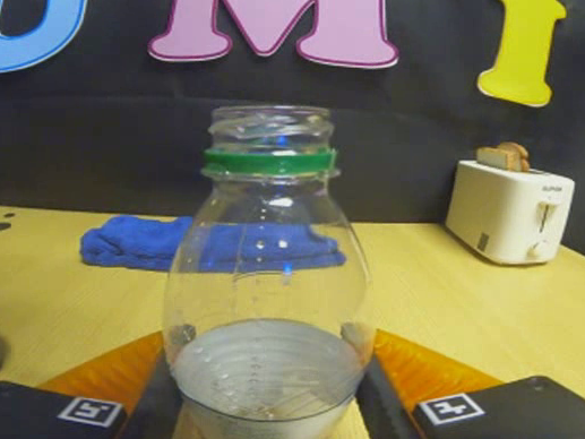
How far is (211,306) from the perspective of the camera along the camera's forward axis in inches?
3.64

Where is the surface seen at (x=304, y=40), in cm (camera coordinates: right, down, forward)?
(2.6, -32.3, 53.0)

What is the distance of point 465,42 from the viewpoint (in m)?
0.539

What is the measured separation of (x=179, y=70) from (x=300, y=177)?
55.3 cm

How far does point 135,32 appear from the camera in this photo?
0.504 m

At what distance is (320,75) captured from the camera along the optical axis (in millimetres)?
562

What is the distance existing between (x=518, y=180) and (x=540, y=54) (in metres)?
0.342

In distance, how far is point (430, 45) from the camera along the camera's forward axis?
0.543 meters

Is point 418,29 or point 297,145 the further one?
point 418,29

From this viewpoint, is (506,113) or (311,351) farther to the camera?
(506,113)

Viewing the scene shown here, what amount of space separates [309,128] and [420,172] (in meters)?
0.599

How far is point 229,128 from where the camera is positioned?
0.295 ft

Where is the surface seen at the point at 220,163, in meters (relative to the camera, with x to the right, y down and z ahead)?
(-0.018, -0.016, 0.091)

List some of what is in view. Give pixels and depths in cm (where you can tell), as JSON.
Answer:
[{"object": "clear water bottle", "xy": [265, 315]}, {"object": "toaster", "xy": [509, 212], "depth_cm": 48.5}]

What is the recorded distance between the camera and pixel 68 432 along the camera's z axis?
0.058 m

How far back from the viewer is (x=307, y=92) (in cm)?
57.1

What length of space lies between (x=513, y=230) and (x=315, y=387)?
51.4cm
